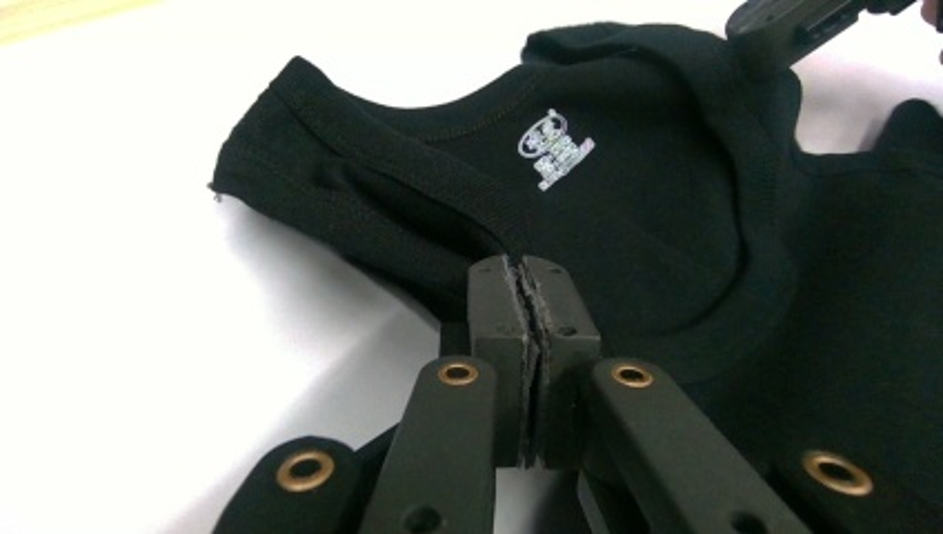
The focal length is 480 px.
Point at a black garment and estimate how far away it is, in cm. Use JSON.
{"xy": [668, 210], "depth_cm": 18.6}
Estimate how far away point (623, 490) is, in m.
0.07
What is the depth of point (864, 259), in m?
0.17
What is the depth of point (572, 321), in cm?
8.6
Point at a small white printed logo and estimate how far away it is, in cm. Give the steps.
Pixel: (557, 145)
Endpoints: (529, 128), (570, 169)
Apparent span = √((570 − 529)² + (169 − 128)²) = 58 px
Physical span ≈ 2.3 cm
Distance = focal length × physical span / apparent span = 480 × 2.3 / 58 = 19.0 cm
